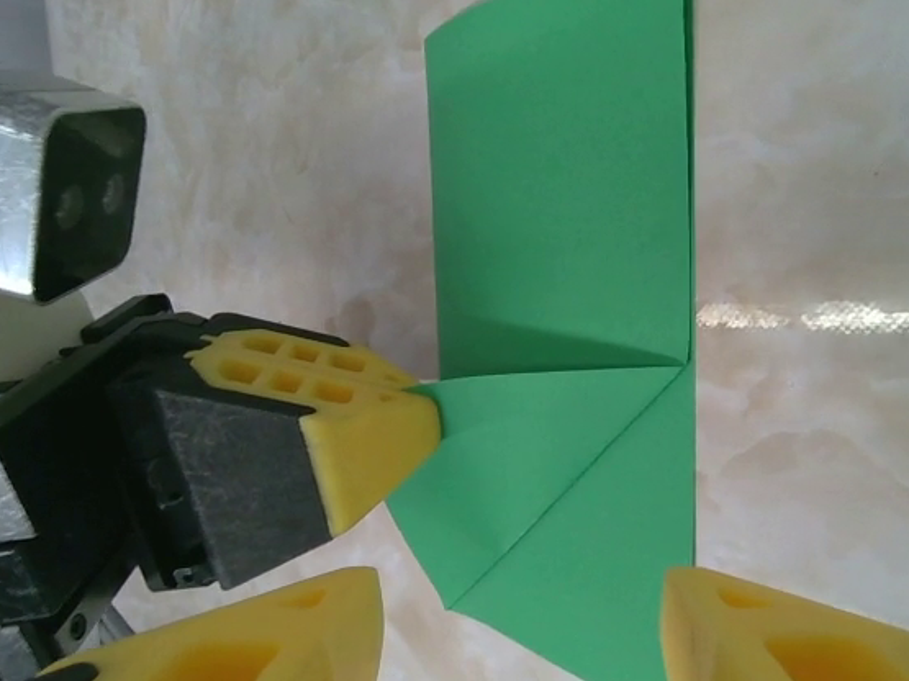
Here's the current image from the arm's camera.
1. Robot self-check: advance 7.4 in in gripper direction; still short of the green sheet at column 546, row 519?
no
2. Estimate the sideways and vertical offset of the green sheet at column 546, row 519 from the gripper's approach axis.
right: 0.3 in / down: 2.1 in
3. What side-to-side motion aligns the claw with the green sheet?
right: 0.3 in
